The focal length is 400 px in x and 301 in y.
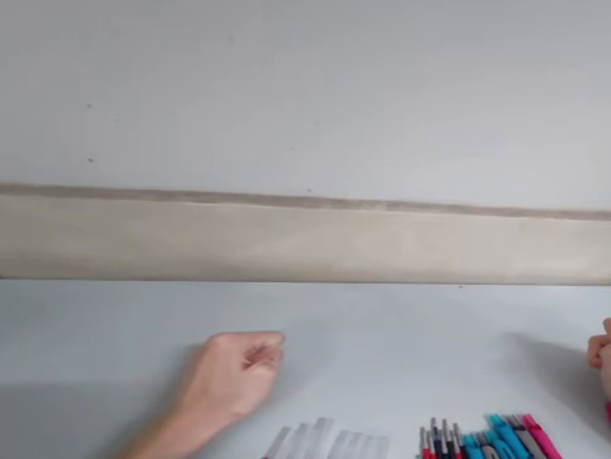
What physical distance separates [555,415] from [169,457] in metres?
0.31

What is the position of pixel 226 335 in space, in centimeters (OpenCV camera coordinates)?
(-6.0, 11.0, 34.3)

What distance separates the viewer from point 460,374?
336 mm

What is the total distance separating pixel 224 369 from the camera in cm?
32.6

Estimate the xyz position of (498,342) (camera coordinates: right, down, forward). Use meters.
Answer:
(0.190, 0.149, 0.366)

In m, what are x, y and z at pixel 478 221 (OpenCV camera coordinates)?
(0.172, -0.018, 0.398)

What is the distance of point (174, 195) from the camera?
49.0 cm

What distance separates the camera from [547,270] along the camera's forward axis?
0.42m

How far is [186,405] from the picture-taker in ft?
1.05

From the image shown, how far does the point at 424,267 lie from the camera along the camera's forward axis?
1.503ft

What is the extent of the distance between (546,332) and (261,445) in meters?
0.31

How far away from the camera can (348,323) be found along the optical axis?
43.6 cm

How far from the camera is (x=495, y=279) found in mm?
452

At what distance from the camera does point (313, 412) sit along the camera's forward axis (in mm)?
340
